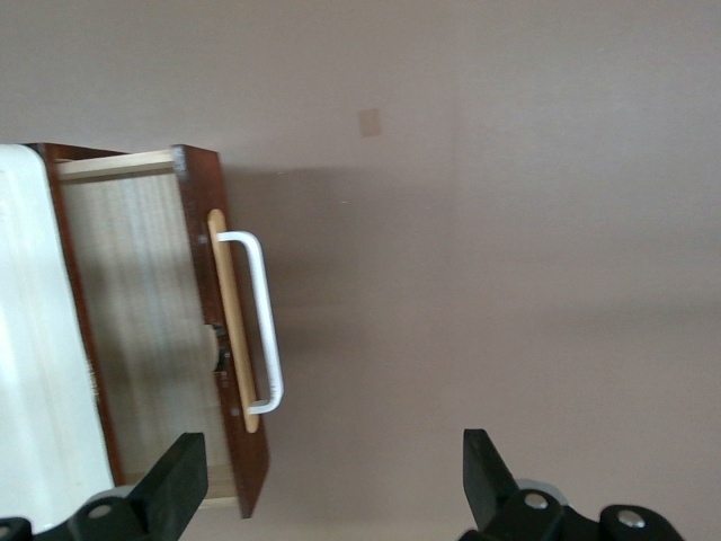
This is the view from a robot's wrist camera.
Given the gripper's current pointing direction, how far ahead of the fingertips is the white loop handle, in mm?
213 mm.
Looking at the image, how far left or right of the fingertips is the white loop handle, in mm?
76 mm left.
